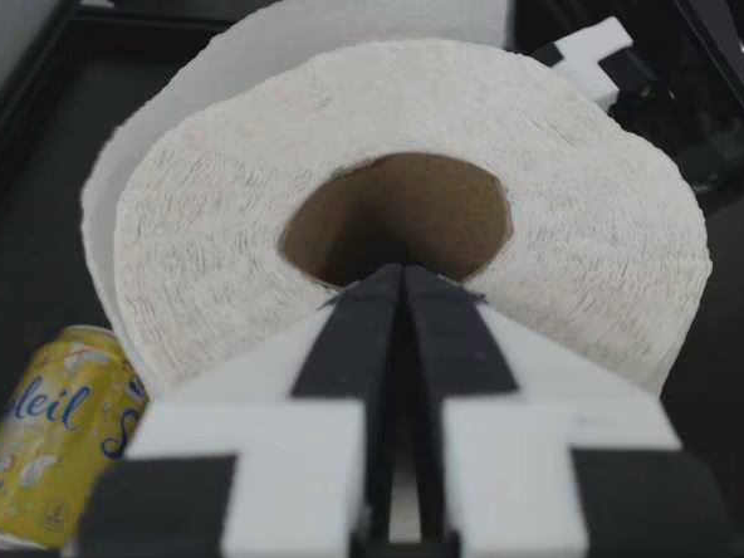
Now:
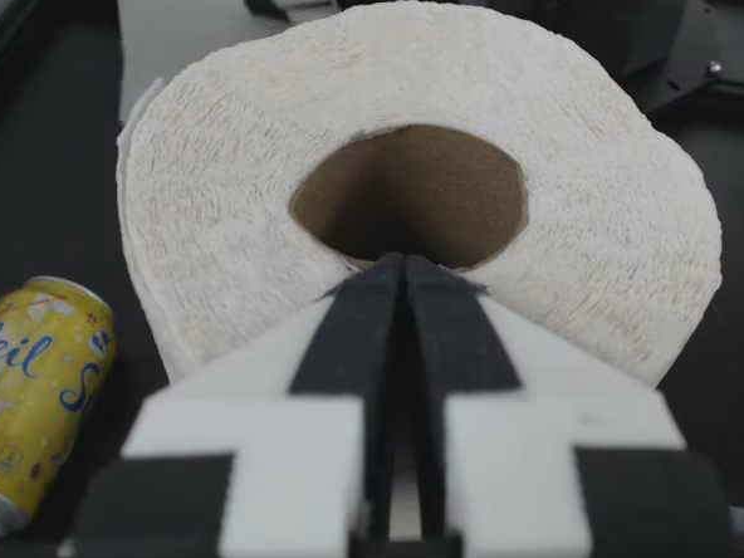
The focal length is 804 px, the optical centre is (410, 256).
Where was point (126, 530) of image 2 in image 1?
on the gripper
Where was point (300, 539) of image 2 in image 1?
on the gripper
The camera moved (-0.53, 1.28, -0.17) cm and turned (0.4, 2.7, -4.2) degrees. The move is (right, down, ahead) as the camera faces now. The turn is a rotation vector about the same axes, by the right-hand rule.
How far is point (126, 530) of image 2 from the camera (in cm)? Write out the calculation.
Same point in image 1: it moves with the camera, so can't triangulate
Depth ≈ 5.7 cm
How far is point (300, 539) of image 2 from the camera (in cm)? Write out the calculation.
Same point in image 1: it moves with the camera, so can't triangulate
Depth ≈ 5.7 cm
